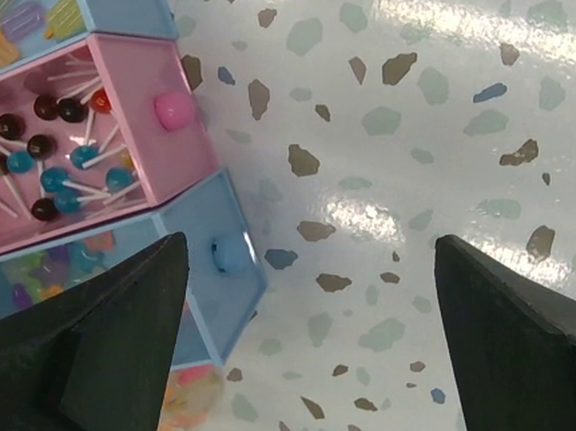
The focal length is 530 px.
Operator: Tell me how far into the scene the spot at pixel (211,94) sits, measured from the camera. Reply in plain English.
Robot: Along the camera's viewing axis, the spot at pixel (211,94) is 0.283 metres out.
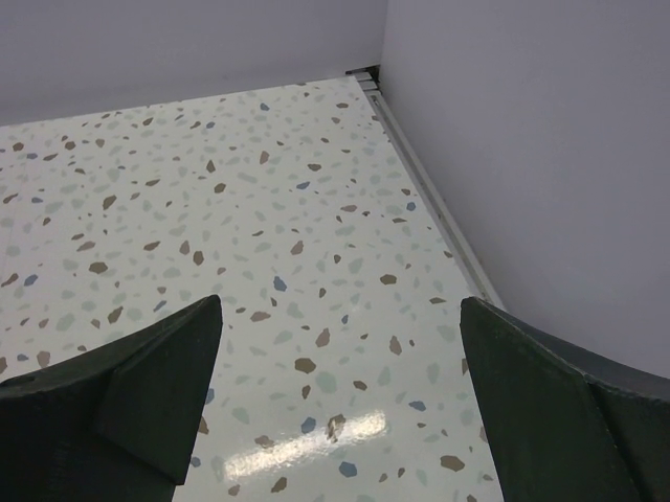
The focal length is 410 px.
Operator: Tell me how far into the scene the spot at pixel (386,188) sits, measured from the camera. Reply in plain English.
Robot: Along the camera's viewing axis, the spot at pixel (386,188) is 0.556 metres out.
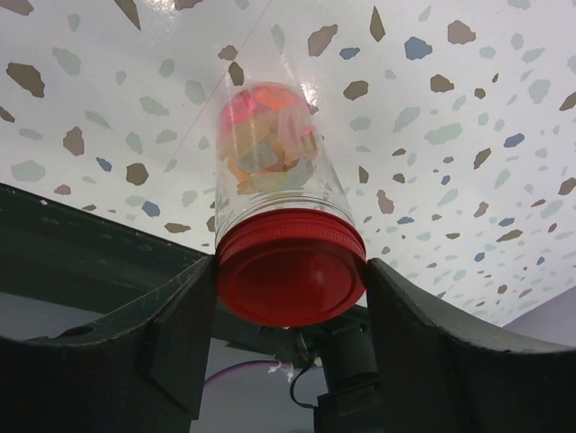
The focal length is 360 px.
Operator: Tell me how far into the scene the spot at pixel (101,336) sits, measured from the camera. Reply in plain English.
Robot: Along the camera's viewing axis, the spot at pixel (101,336) is 0.067 metres out.
